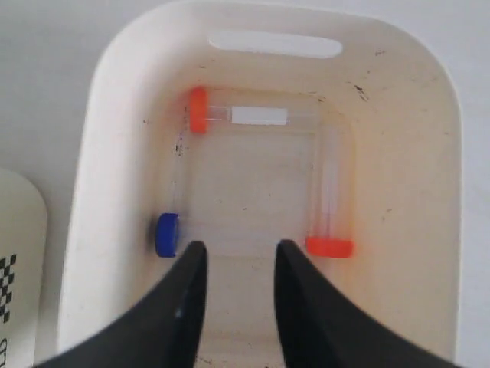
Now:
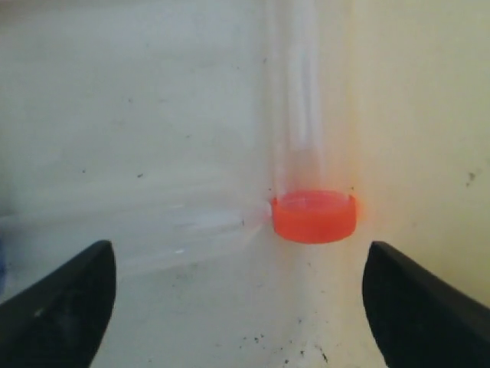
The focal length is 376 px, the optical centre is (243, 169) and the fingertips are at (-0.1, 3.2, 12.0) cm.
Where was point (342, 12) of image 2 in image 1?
[353, 148]
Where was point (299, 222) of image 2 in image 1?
[317, 244]
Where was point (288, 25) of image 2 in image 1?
[324, 152]
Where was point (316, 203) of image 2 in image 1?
[329, 238]
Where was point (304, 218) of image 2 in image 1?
[319, 242]
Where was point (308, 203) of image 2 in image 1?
[325, 237]
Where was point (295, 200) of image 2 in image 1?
[318, 235]
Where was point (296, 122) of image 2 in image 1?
[324, 198]
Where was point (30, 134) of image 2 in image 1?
[205, 183]
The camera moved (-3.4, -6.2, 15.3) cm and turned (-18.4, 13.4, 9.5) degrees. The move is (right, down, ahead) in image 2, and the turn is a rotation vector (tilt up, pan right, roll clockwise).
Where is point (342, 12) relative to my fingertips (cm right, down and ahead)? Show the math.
In image 1: (353, 148)
Lens distortion: small
With the camera's turn undone = (353, 148) rotated by (18.4, -13.4, -9.5) degrees = (251, 12)
Disparity in x = 251 − 342 = -91 px
Pixels from centre = 251 − 243 = 8 px
Depth = (focal length × move right − pixels from centre × move ahead) ÷ disparity = (376 × (-3.4) − 8 × 15.3) ÷ (-91) = (-1278.4 − 122.4) ÷ (-91) = -1400.8 ÷ (-91) = 15.4 cm
Right of the camera = (x − centre x) × depth ÷ focal length = (342 − 243) × 15.4 ÷ 376 = 4.1 cm
Down from the camera = (y − centre y) × depth ÷ focal length = (12 − 169) × 15.4 ÷ 376 = -6.4 cm
From the fingertips = (right, down, depth) − fingertips = (4.1, -6.4, 15.4) − (-0.1, 3.2, 12.0) = (4.2, -9.6, 3.4) cm
If I closed now, would that point be between the fingertips? no
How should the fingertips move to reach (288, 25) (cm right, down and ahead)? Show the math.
In image 1: (324, 152)
Lens distortion: small
With the camera's turn undone = (324, 152) rotated by (18.4, -13.4, -9.5) degrees = (223, 20)
Disparity in x = 223 − 288 = -65 px
Pixels from centre = 223 − 243 = -20 px
Depth = (focal length × move right − pixels from centre × move ahead) ÷ disparity = (376 × (-3.4) − (-20) × 15.3) ÷ (-65) = (-1278.4 − (-306)) ÷ (-65) = -972.4 ÷ (-65) = 15.0 cm
Right of the camera = (x − centre x) × depth ÷ focal length = (288 − 243) × 15.0 ÷ 376 = 1.8 cm
Down from the camera = (y − centre y) × depth ÷ focal length = (25 − 169) × 15.0 ÷ 376 = -5.7 cm
From the fingertips = (right, down, depth) − fingertips = (1.8, -5.7, 15.0) − (-0.1, 3.2, 12.0) = (1.9, -8.9, 3.0) cm
If I closed now, would that point be between the fingertips? no
